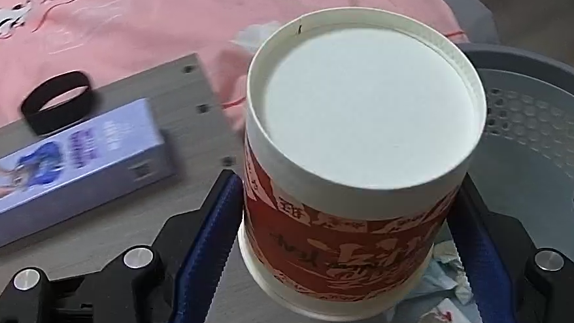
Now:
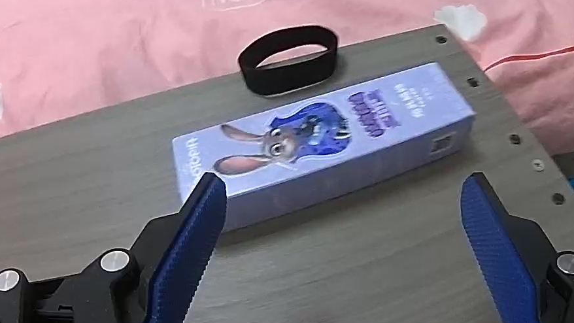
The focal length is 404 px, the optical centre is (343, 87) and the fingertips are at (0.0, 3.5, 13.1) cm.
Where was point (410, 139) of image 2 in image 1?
[103, 169]
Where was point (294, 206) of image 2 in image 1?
[38, 225]
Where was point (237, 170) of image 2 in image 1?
out of view
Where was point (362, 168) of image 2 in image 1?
[75, 193]
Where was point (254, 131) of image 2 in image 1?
[7, 168]
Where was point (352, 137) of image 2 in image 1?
[63, 169]
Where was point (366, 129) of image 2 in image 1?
[74, 162]
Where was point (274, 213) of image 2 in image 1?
[28, 231]
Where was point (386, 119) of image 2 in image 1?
[91, 152]
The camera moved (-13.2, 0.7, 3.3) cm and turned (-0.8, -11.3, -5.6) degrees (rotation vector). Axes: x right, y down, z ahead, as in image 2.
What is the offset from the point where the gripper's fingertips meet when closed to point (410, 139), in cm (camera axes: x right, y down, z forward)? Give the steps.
In image 1: (103, 169)
Lens distortion: too large to triangulate
Estimated depth ≈ 19.1 cm
Right of the camera = (x - centre x) · depth / focal length = (410 - 343) · 19.1 / 404 = 3.2 cm
Down from the camera = (y - centre y) · depth / focal length = (139 - 87) · 19.1 / 404 = 2.5 cm
From the fingertips = (right, down, depth) - fingertips = (3.2, 2.5, 19.1) - (0.0, 3.5, 13.1) = (3.2, -1.0, 6.0) cm
Between the fingers? no
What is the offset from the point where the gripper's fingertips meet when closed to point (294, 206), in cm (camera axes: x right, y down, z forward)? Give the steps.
In image 1: (38, 225)
Lens distortion: too large to triangulate
Estimated depth ≈ 19.1 cm
Right of the camera ≈ -2.4 cm
Down from the camera ≈ 5.8 cm
From the fingertips = (right, down, depth) - fingertips = (-2.4, 5.8, 19.1) - (0.0, 3.5, 13.1) = (-2.4, 2.3, 6.0) cm
Between the fingers? no
